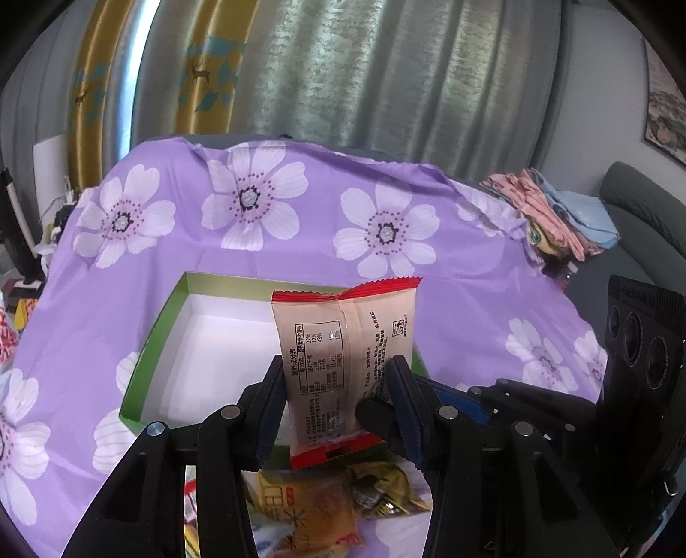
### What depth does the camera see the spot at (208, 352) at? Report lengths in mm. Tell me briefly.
Around 284 millimetres.

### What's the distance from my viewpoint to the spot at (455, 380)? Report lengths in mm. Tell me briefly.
Somewhere near 326 millimetres.

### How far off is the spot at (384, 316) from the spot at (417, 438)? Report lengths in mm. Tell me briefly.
About 57 millimetres.

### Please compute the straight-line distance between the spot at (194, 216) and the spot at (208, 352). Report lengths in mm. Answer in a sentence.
It's about 323 millimetres.

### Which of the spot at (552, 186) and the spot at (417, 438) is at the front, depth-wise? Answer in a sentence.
The spot at (417, 438) is nearer the lens.

